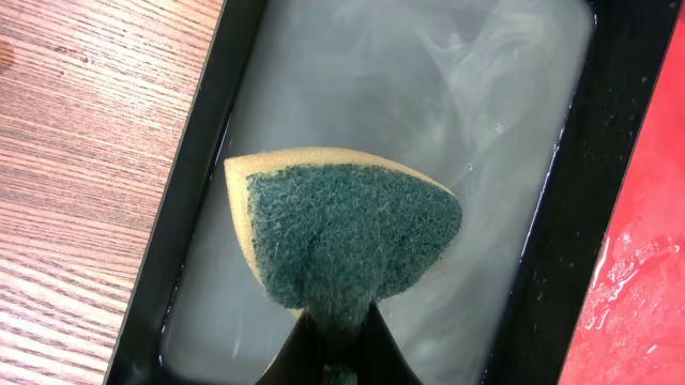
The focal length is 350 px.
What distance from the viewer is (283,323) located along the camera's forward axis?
0.568 feet

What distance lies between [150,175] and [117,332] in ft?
0.25

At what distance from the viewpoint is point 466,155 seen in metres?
0.18

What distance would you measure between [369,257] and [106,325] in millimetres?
149

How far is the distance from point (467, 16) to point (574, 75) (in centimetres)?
7.2

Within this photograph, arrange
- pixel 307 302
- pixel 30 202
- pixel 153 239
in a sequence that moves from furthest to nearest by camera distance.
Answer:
1. pixel 30 202
2. pixel 153 239
3. pixel 307 302

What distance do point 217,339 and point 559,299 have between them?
167 millimetres

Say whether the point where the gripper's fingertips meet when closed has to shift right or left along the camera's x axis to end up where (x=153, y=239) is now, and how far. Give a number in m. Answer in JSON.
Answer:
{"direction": "left", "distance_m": 0.067}

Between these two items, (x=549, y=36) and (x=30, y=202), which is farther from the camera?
(x=549, y=36)

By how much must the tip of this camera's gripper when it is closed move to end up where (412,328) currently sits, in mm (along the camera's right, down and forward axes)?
(38, 39, 91)

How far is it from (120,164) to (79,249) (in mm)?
43

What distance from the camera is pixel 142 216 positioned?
0.16m

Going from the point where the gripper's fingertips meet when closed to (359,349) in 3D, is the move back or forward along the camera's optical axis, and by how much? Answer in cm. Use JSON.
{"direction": "back", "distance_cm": 2.0}

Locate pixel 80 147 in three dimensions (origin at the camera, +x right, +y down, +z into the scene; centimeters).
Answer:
(-11.8, -2.1, 15.4)

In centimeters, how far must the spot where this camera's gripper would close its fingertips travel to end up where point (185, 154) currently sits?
8.1

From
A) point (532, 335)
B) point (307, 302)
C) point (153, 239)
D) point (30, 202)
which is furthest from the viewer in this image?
point (532, 335)

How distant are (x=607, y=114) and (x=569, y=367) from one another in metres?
0.15

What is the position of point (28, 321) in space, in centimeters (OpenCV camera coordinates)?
(-14.2, 5.8, 15.5)

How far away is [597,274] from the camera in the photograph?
206 mm

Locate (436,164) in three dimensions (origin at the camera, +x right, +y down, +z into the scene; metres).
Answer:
(0.049, -0.015, 0.183)

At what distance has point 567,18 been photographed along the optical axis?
191 millimetres

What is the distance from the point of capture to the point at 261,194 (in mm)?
79

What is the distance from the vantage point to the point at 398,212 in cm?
8.5

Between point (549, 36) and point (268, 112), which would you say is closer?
point (268, 112)

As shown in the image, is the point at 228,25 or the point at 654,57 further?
the point at 654,57

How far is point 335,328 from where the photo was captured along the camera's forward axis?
0.08 metres

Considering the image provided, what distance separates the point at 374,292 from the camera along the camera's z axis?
83 millimetres
